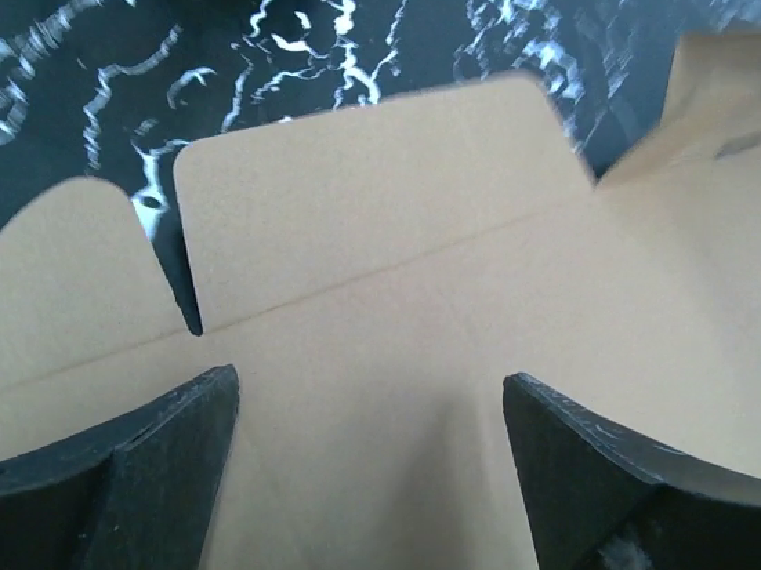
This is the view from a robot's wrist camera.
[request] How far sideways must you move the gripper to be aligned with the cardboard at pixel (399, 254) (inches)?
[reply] right: 0.4 in
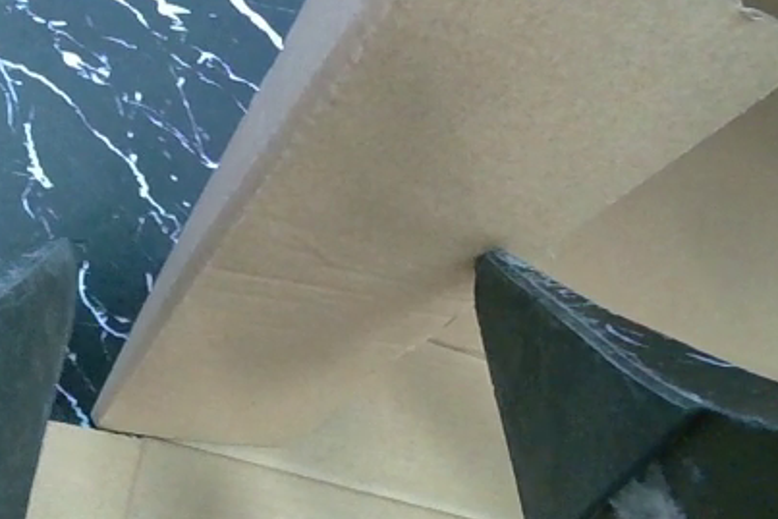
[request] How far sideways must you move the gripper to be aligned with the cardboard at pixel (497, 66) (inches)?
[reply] right: 1.3 in
